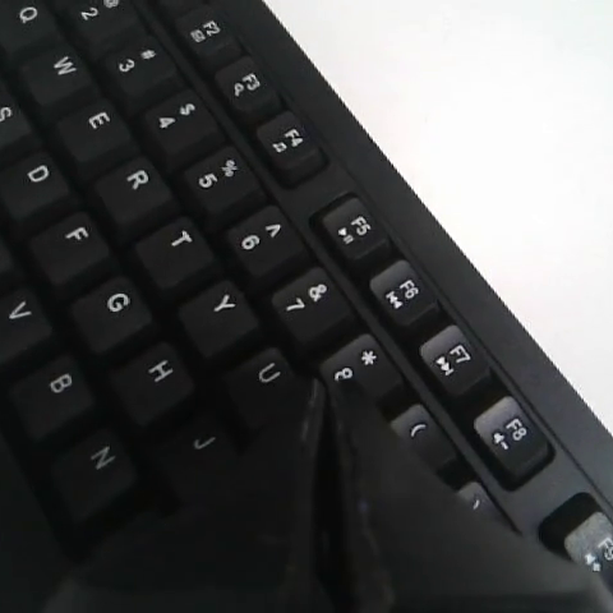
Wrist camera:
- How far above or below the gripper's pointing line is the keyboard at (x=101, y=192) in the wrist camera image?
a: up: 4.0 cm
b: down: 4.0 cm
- a
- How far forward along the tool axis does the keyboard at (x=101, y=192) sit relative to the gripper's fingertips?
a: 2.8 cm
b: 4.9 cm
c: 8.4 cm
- b
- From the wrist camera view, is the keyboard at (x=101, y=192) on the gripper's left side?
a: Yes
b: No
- a
